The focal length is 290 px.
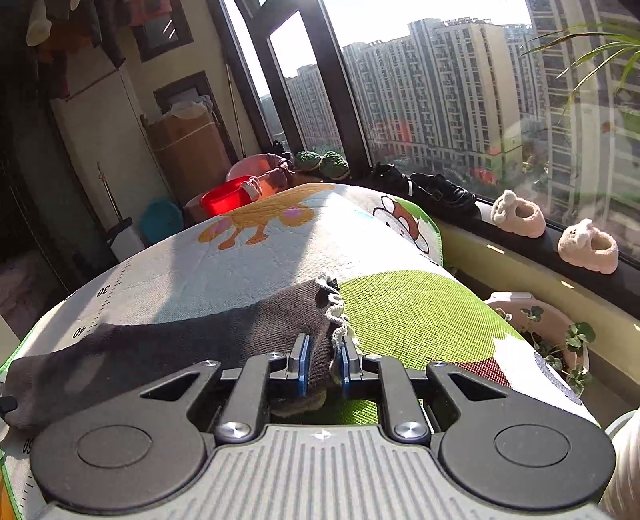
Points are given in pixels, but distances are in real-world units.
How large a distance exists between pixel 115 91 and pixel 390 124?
6.704ft

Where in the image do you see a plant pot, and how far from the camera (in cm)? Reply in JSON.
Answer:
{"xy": [536, 320], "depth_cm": 51.5}

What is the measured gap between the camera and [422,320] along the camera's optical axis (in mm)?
190

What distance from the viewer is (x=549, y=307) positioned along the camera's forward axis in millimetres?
524

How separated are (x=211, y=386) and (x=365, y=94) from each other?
4.072 ft

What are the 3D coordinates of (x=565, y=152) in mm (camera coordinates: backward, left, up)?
(-543, -637, 316)

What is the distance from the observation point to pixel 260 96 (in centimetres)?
198.2

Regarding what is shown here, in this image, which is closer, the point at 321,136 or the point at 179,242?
the point at 179,242

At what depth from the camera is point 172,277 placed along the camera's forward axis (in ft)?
1.164

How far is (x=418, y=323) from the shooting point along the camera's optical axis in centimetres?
18.7

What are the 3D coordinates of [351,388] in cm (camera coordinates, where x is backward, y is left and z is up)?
(-9.3, -0.9, -3.8)

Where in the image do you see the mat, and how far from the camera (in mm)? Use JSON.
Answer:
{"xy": [400, 303], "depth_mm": 207}

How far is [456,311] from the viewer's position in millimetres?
196

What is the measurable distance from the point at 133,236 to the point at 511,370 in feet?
6.746

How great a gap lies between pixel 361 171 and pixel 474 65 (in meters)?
0.704

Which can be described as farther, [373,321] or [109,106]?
[109,106]

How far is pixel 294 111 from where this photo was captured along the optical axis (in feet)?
5.240

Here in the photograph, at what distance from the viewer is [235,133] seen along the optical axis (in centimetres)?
214.0

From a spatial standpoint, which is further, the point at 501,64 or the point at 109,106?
the point at 109,106
